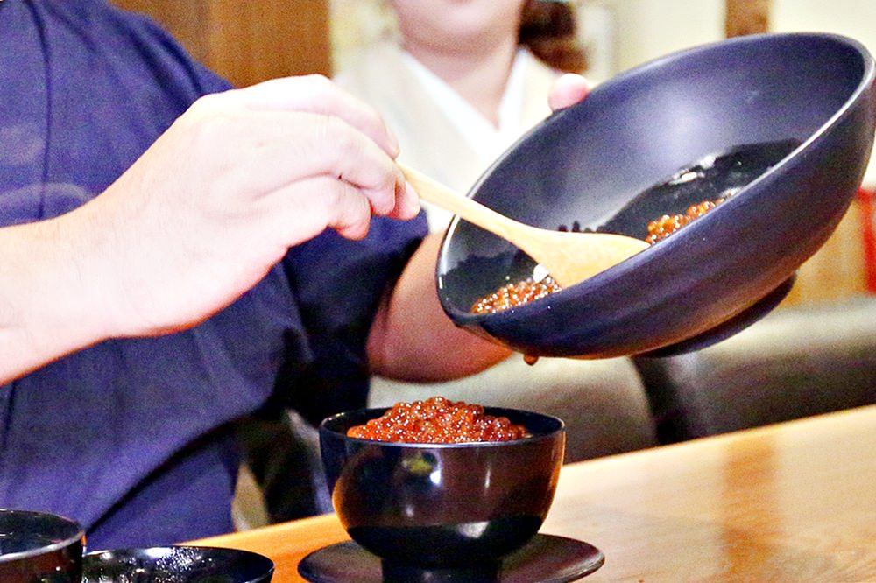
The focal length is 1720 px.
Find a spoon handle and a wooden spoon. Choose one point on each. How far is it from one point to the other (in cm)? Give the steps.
Spoon handle: pixel (462, 204), depth ≈ 87.7 cm
Wooden spoon: pixel (535, 240), depth ≈ 89.2 cm
Offset in the image plane ≈ 4.2 cm
Depth offset = 89.2 - 87.7 = 1.5 cm
Total distance = √(offset in the image plane² + depth offset²) = √(4.2² + 1.5²) = 4.5 cm
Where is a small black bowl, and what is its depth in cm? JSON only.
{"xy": [442, 493], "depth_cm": 76.0}
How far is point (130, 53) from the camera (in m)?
1.072
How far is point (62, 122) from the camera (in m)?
1.004
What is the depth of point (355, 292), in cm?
112.9
